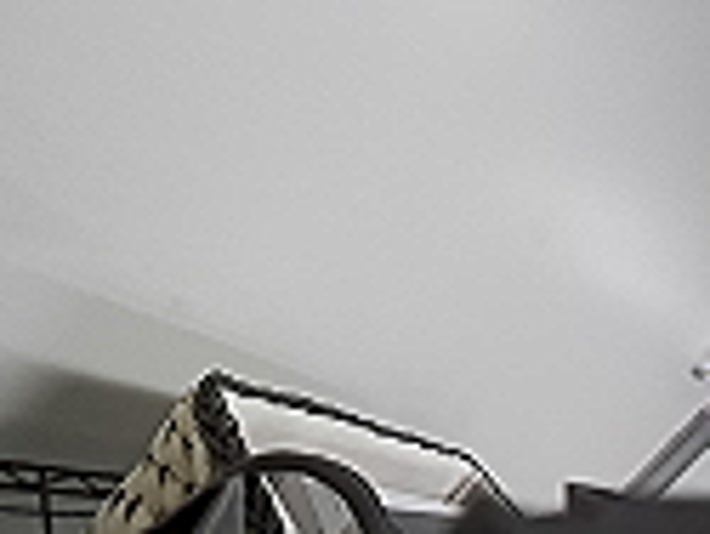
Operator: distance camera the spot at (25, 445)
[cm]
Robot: 40.3
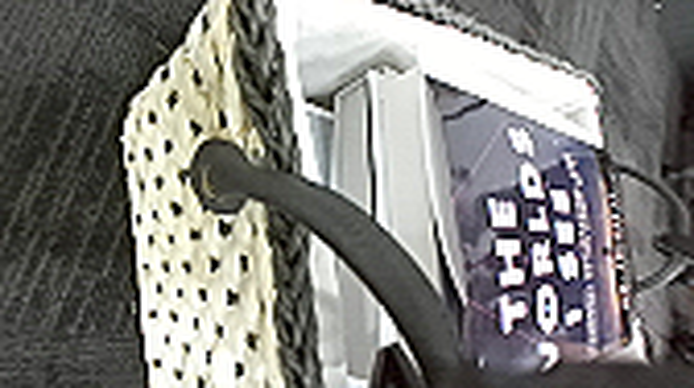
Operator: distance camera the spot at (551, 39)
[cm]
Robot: 70.5
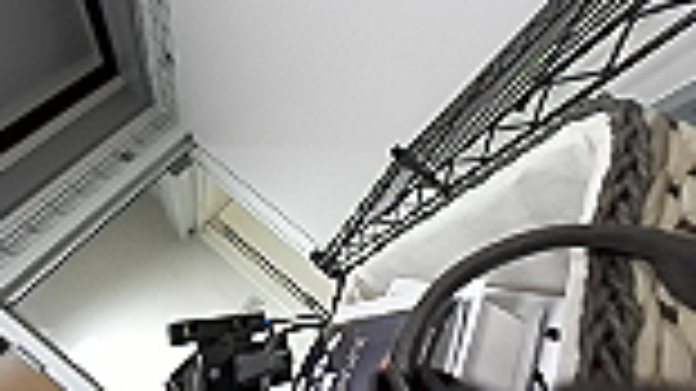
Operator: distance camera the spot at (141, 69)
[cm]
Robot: 138.4
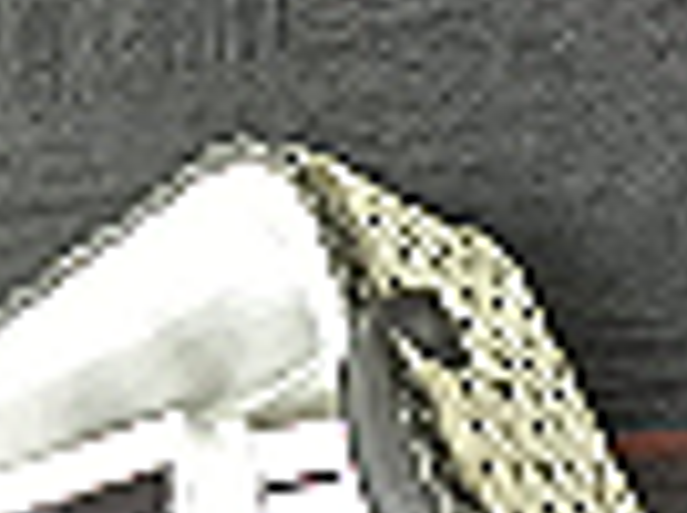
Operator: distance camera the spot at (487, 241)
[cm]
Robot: 40.4
